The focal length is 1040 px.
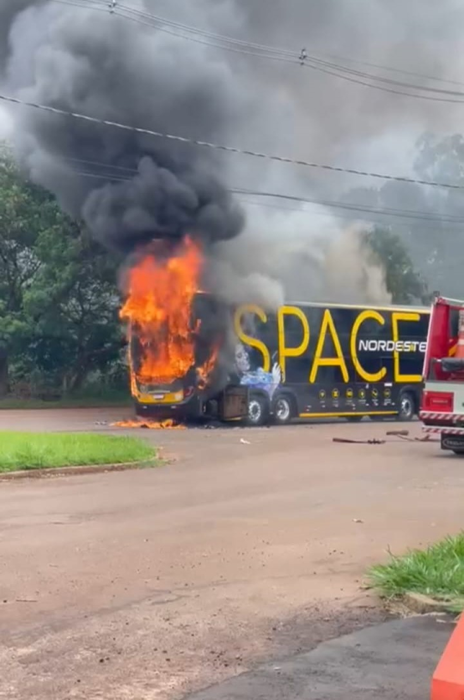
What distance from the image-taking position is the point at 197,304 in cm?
2480

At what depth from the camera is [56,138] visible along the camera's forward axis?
77.1 ft

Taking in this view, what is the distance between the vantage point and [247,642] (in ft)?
19.4

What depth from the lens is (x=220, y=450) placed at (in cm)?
1861

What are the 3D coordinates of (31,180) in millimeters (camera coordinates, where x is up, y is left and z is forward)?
(4530, 5341, 27766)

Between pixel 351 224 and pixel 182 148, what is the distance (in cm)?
833

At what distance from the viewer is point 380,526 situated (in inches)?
390

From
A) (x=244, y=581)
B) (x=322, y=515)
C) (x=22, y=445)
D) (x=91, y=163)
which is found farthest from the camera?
(x=91, y=163)

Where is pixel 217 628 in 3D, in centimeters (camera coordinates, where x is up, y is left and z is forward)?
(-166, 8, 621)

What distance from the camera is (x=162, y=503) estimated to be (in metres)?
11.4

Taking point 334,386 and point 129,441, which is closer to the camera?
point 129,441

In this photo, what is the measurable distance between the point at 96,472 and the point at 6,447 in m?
1.37

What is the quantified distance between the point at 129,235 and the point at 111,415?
7.14 meters

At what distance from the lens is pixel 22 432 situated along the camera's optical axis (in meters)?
20.4

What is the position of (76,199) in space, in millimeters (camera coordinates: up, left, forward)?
(3723, 3837, 25703)

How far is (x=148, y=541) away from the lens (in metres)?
9.09

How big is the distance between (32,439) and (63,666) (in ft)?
37.0

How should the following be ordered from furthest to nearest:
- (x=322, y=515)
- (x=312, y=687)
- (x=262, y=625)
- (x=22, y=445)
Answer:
(x=22, y=445), (x=322, y=515), (x=262, y=625), (x=312, y=687)

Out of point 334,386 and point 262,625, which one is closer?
point 262,625

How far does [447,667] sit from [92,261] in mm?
31580

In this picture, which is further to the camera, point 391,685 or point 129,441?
point 129,441

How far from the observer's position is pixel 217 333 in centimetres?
2523

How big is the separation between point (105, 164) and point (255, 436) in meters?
7.45
